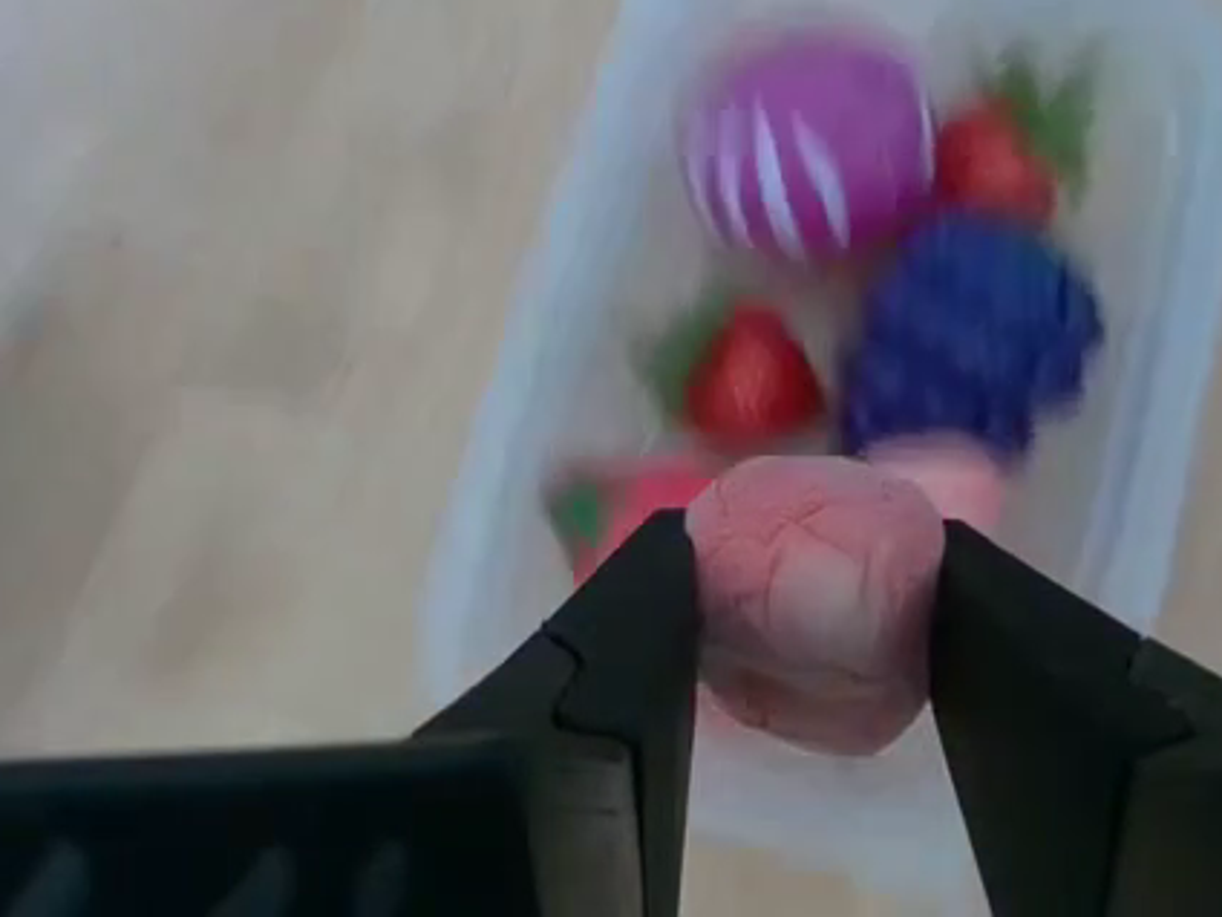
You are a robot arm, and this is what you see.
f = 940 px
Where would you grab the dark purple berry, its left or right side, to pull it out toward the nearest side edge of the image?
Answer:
right
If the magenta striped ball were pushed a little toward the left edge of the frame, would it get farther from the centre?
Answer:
no
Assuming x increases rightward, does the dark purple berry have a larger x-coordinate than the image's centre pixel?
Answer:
yes
